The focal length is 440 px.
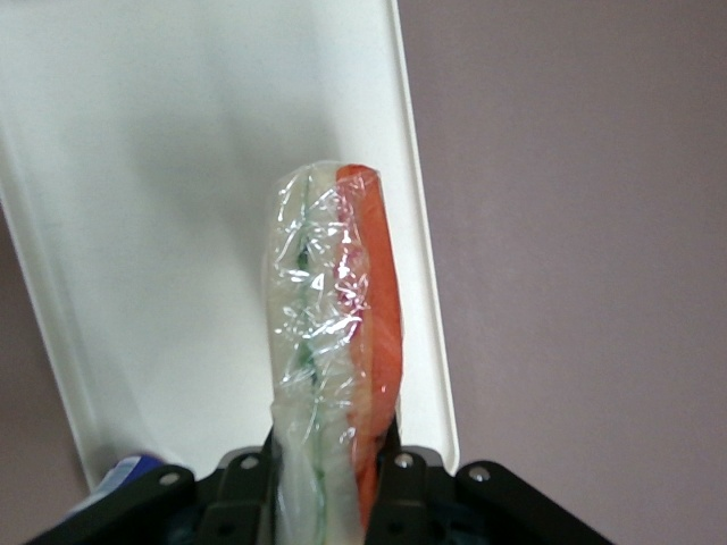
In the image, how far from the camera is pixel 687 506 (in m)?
0.329

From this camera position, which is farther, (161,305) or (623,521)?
(623,521)

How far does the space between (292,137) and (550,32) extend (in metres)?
0.174

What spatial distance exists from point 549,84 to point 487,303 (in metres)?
0.147

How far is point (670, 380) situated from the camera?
31.1cm

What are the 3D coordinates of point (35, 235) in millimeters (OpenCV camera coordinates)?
(-223, -25, 291)

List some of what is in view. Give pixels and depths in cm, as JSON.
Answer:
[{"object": "cream tray", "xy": [172, 204], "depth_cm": 28.7}, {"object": "sandwich", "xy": [335, 329], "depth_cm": 13.4}]

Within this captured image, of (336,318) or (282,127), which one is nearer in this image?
(336,318)

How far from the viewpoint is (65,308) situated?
0.299 metres

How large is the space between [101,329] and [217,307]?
0.276 ft

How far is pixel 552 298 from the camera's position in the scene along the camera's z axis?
300mm

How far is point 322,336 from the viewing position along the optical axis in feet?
0.440

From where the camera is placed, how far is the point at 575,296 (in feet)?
0.985

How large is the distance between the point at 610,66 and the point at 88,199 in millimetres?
348

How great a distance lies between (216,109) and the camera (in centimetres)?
27.7

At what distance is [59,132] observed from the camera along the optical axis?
0.917ft

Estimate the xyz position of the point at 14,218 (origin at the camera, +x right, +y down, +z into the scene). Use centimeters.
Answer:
(-23.6, -3.6, 28.9)

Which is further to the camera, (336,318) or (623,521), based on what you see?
(623,521)
